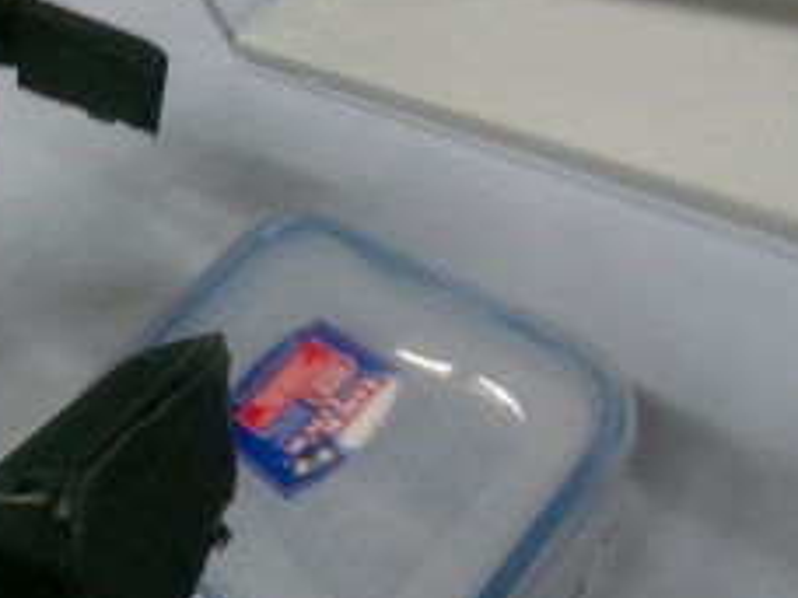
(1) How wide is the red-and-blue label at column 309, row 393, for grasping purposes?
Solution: about 35 millimeters
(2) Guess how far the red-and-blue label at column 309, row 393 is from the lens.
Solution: about 170 millimeters
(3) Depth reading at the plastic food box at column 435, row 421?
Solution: about 159 millimeters
